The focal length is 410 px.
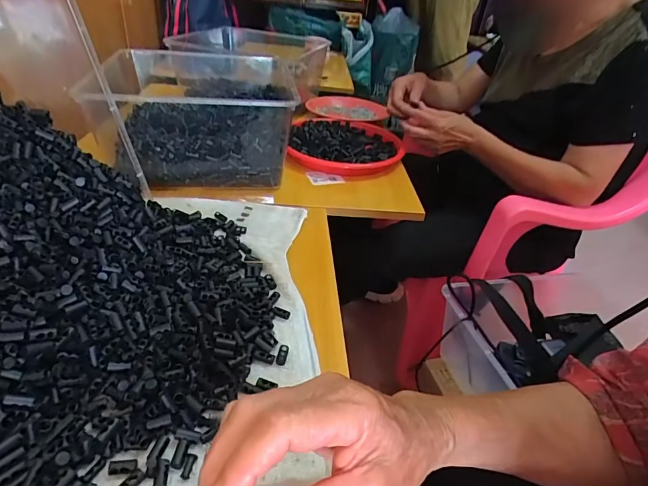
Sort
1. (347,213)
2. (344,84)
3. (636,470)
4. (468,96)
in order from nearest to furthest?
1. (636,470)
2. (347,213)
3. (468,96)
4. (344,84)

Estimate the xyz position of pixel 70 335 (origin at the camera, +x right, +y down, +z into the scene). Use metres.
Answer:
(-0.205, 0.074, 0.330)

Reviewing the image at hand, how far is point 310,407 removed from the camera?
199 mm

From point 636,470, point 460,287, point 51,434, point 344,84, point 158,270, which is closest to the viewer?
point 51,434

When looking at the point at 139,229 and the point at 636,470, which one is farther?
the point at 139,229

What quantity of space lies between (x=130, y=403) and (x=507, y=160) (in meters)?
0.73

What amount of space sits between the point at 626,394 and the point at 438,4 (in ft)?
4.83

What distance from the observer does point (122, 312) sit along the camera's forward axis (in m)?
0.36

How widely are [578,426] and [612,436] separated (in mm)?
35

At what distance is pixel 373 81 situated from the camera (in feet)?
5.69

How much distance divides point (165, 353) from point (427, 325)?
578mm

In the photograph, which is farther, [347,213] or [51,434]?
[347,213]

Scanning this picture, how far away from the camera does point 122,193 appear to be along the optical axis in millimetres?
454

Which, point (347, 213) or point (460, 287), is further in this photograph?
point (460, 287)

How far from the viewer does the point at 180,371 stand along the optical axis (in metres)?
0.34

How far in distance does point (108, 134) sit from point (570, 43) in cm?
81.7

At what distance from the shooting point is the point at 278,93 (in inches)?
29.36

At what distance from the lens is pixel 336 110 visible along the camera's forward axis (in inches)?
40.18

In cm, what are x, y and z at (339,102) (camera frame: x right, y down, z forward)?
(3.9, -35.0, 102.0)

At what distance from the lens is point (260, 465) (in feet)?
0.60

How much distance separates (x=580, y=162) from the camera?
0.74 m

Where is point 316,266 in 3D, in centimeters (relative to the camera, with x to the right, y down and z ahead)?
(-1.2, 4.0, 70.6)

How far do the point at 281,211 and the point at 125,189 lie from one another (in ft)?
0.67
